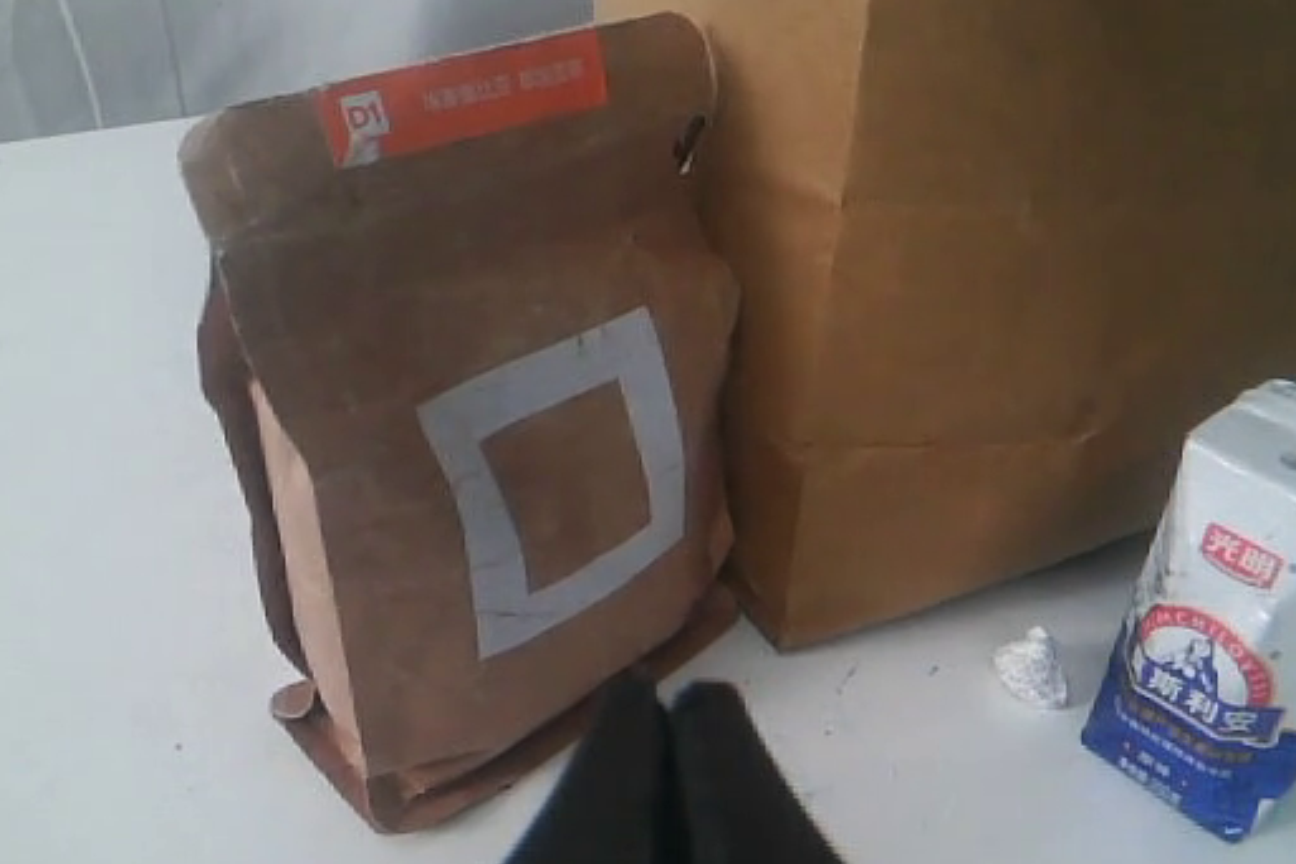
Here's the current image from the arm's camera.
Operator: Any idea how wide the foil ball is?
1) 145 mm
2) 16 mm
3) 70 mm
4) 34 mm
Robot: 2) 16 mm
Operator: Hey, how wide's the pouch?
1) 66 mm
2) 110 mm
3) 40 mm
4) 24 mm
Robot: 2) 110 mm
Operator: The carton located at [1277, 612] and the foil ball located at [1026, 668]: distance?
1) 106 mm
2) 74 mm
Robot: 2) 74 mm
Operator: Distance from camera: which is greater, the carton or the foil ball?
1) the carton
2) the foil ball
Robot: 2) the foil ball
